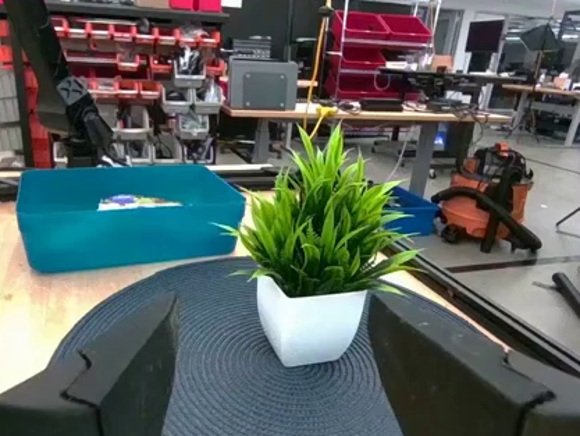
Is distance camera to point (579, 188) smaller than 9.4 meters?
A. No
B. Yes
B
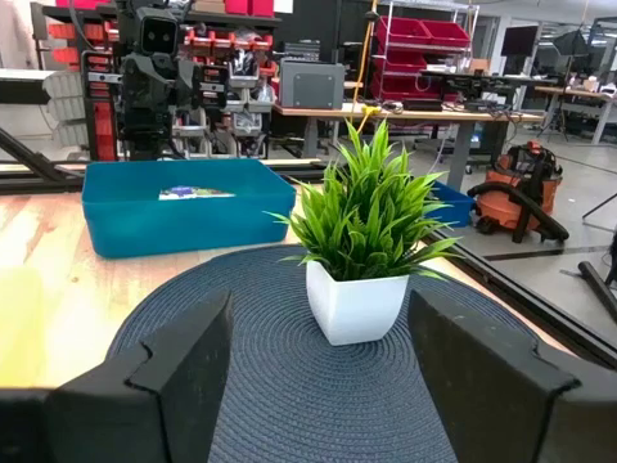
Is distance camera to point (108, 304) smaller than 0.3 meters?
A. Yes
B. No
B
